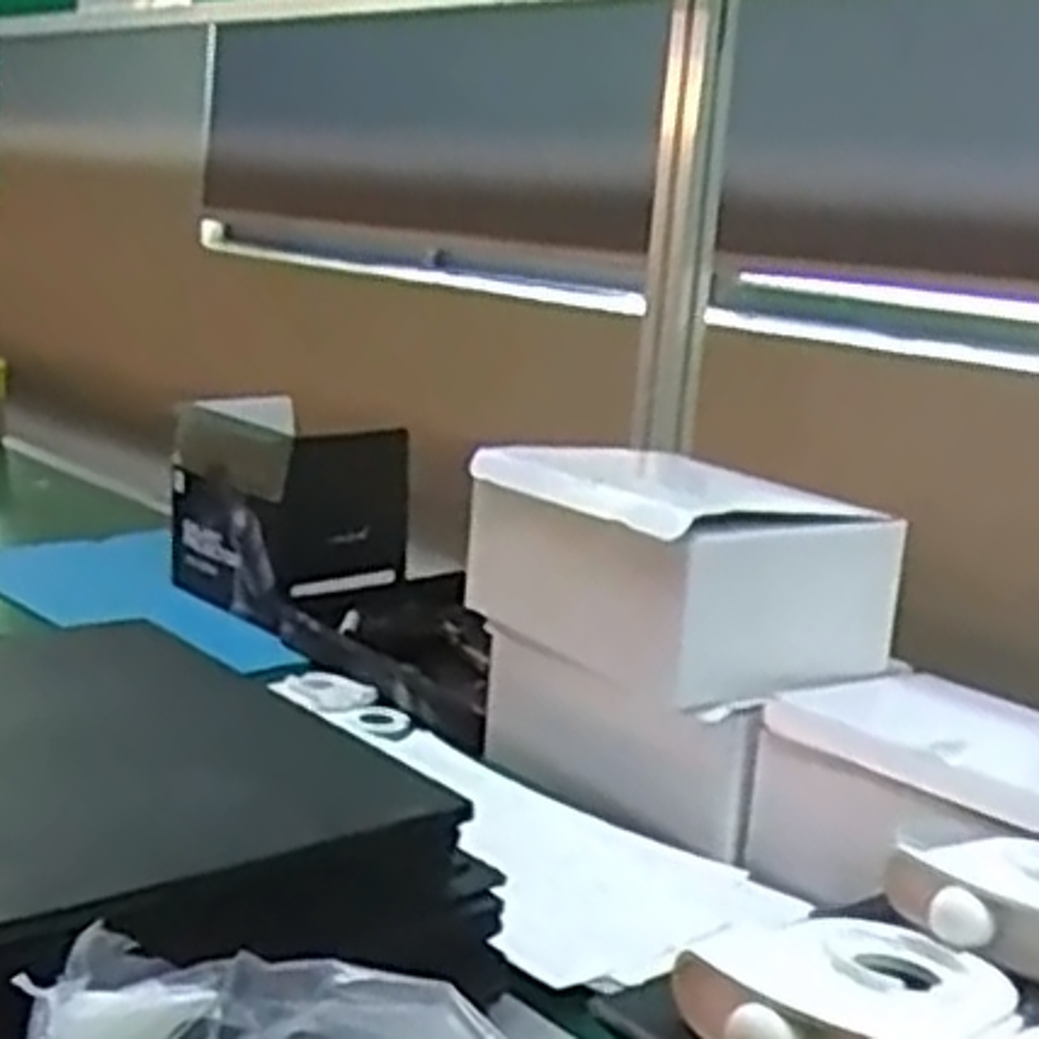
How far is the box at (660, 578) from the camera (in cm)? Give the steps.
Endpoints: (468, 550), (896, 613)
Physical span ≈ 30.4 cm
Apparent span = √((896 − 468)² + (613 − 550)²) = 433 px
Focal length ≈ 1450 px
Distance = focal length × physical span / apparent span = 1450 × 30.4 / 433 = 101.8 cm
